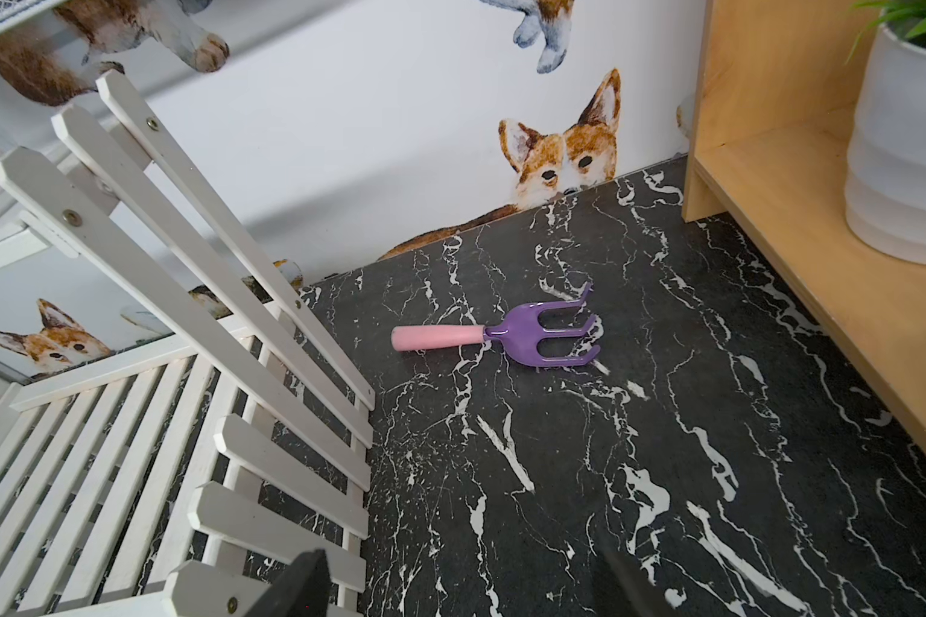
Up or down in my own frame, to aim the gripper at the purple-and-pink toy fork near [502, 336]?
down
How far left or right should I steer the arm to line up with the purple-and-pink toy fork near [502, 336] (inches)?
1.5 inches to the right
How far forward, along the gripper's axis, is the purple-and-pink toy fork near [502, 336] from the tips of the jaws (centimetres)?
30.0 centimetres
